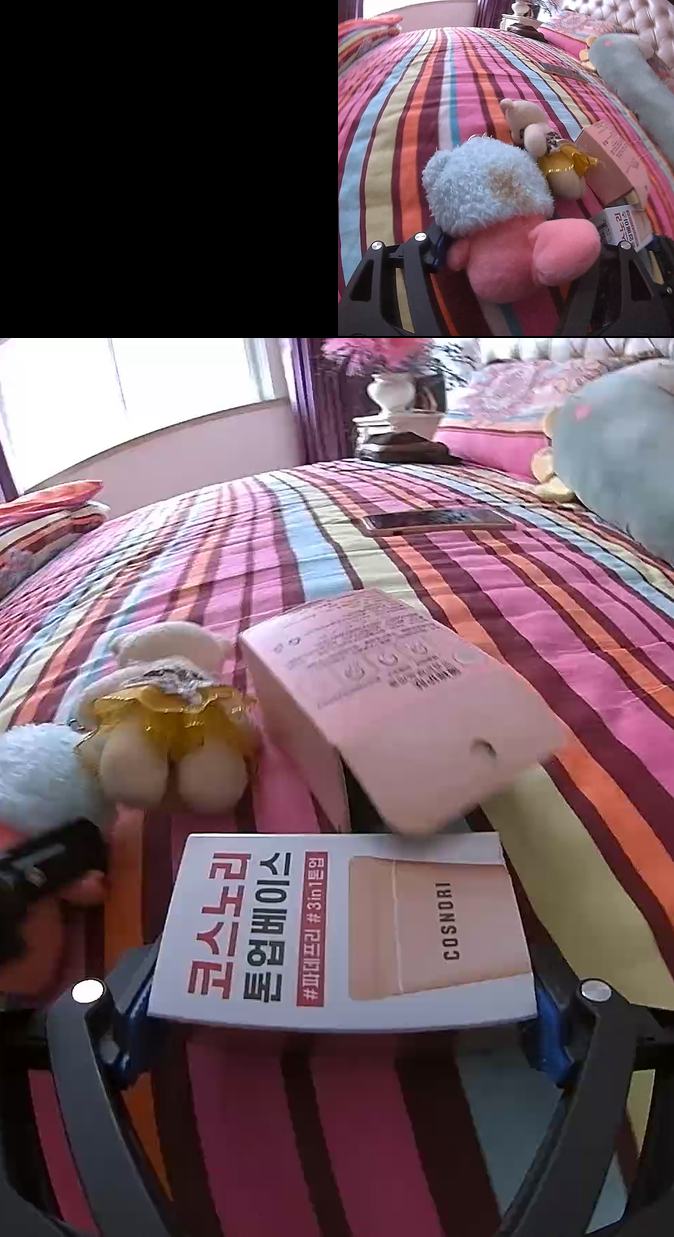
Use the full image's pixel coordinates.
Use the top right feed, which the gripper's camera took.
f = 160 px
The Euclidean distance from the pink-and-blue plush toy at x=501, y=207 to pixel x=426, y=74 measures 26.4 cm.
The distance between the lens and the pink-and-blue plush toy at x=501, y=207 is 8.1 cm.
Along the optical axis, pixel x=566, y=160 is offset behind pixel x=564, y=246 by 5.6 cm.
